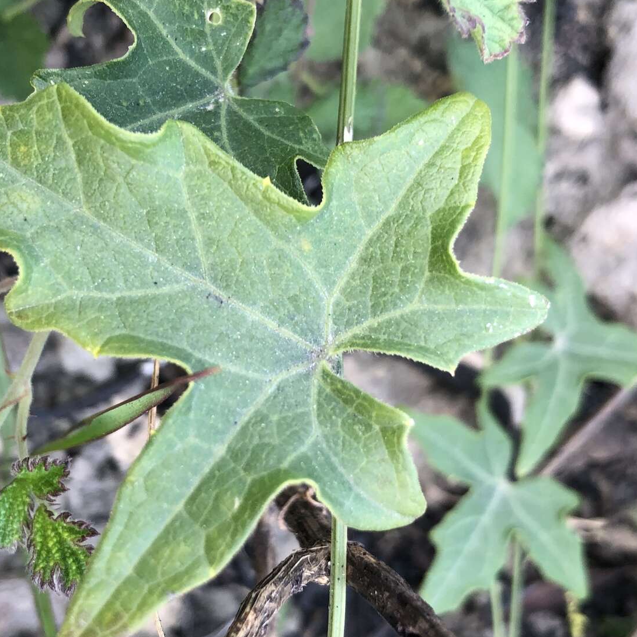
Quick one: depth of the serrated green leaf located at (230,314)? Answer in a sentence. Judging by eye, the serrated green leaf located at (230,314) is 15.2cm from the camera.
Guess how far the green stem located at (545,112) is from the lens. Answer in a sentence. Relative to the camera, the green stem located at (545,112) sits at a depth of 25.8cm.
distance camera the curved grass blade located at (120,414)
Answer in a sentence. The scene depth at the curved grass blade located at (120,414) is 16.4cm.
